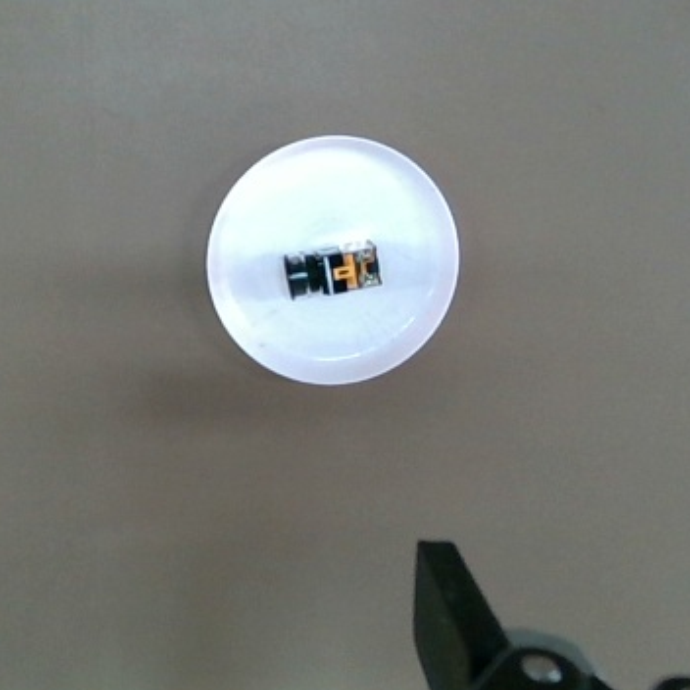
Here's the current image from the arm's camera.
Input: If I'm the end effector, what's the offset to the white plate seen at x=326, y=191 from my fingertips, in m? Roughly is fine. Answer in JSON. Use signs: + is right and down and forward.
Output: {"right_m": 0.07, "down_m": -0.08, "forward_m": 0.41}
